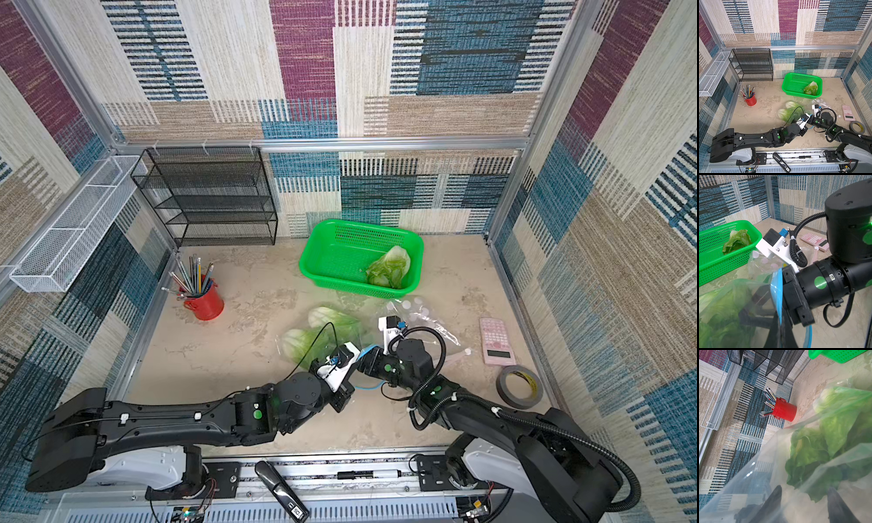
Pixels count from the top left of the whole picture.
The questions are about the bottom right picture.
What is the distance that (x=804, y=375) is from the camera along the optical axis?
0.549m

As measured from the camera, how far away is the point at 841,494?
138mm

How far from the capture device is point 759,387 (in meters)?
0.749

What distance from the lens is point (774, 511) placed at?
3.05 inches

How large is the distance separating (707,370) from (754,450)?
512mm

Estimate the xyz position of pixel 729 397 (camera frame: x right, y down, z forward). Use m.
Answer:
(-0.323, -0.221, 0.661)

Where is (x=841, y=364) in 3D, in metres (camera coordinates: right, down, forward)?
(0.170, -0.206, 0.269)

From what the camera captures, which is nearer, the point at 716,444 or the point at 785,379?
the point at 716,444

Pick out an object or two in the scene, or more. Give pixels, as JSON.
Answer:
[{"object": "zip-top bag", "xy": [772, 470]}]

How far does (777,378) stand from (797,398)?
181 millimetres

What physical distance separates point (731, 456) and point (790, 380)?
25.53 inches

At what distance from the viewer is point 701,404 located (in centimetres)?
65.3

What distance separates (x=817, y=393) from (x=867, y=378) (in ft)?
0.657

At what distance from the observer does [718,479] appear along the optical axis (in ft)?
2.215

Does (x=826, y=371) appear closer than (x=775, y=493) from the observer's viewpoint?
No

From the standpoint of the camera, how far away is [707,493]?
0.661 meters

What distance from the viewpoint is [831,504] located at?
77 mm

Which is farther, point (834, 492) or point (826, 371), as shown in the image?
point (826, 371)
